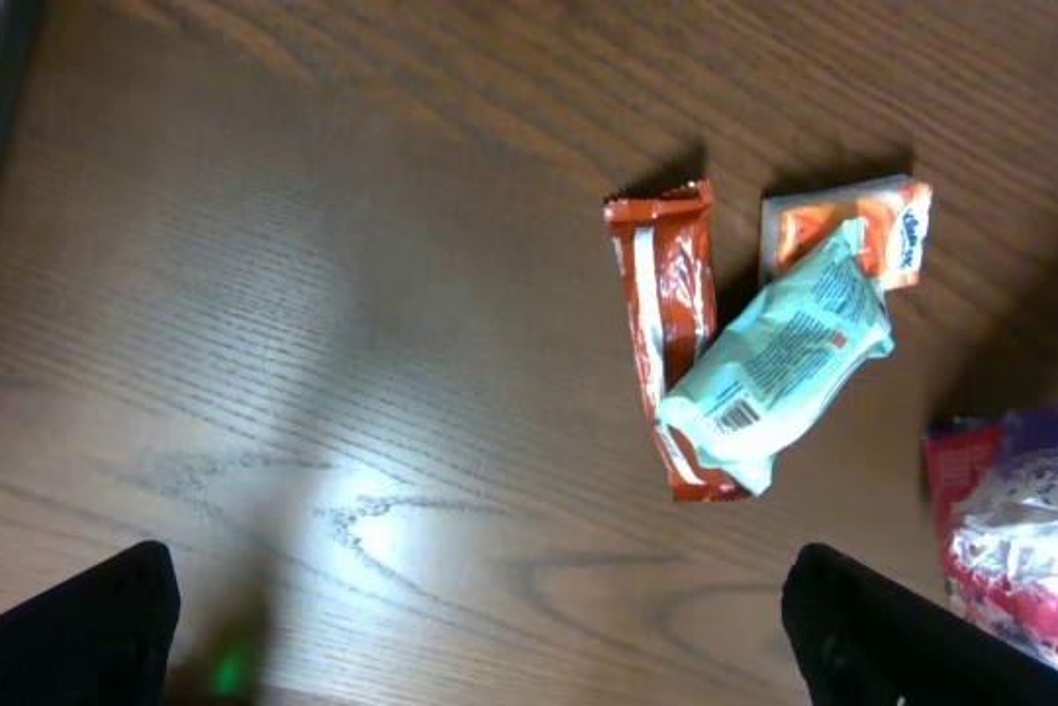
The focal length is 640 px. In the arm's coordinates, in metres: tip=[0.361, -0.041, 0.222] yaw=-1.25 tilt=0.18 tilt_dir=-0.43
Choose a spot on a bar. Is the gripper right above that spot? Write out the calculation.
Bar: at (667, 312)
Where the gripper would land: (418, 272)
Error right in the picture ~ 0.122 m
Error up in the picture ~ -0.017 m
Picture right, in the arm's axes = (cos(yaw), sin(yaw)) = (cos(-1.25), sin(-1.25)) = (0.315, -0.949)
Picture up, in the arm's axes = (-sin(yaw), cos(yaw)) = (0.949, 0.315)
Move = error right * picture right + error up * picture up = 0.122 * (0.315, -0.949) + (-0.017) * (0.949, 0.315) = (0.022, -0.121) m
Target = tip + move = (0.361, -0.041) + (0.022, -0.121) = (0.383, -0.162) m
Length of the move = sqrt(0.022**2 + (-0.121)**2) = 0.123 m
Lined up (within 0.02 m)? 0.123 >= 0.02, so no
